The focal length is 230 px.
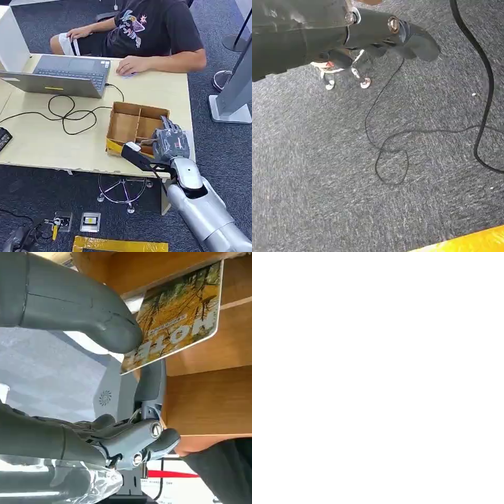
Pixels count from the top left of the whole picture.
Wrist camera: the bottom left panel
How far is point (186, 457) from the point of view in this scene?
1.957 feet

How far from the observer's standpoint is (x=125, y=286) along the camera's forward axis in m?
0.136

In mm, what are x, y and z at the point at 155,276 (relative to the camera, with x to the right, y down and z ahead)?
(17, -56, 125)

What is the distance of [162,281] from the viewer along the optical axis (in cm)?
12.5

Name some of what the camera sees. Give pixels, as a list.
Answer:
- card (178, 315)

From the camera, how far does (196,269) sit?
0.117 meters

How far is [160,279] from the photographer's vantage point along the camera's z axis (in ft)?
0.407

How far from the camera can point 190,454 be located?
0.591 meters

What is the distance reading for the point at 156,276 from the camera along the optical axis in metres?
0.125

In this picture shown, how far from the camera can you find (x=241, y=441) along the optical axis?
55.7 cm
